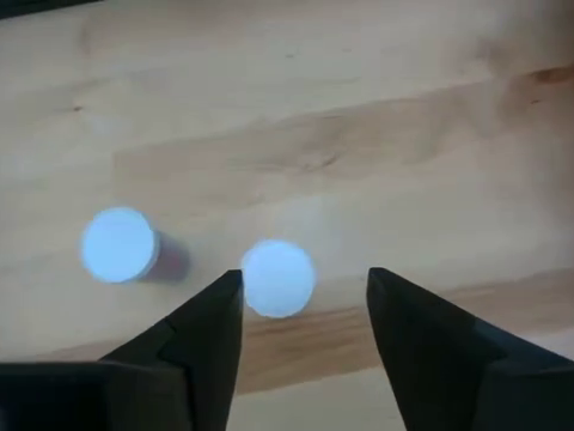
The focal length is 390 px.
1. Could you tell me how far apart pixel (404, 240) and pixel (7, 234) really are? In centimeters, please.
About 20.1 centimeters
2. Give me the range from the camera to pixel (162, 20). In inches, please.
About 8.5 inches
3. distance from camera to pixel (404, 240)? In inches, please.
About 7.6 inches
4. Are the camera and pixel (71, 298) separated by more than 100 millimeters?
Yes
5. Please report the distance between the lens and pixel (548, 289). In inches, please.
About 7.5 inches
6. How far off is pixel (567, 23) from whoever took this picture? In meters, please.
About 0.220 meters
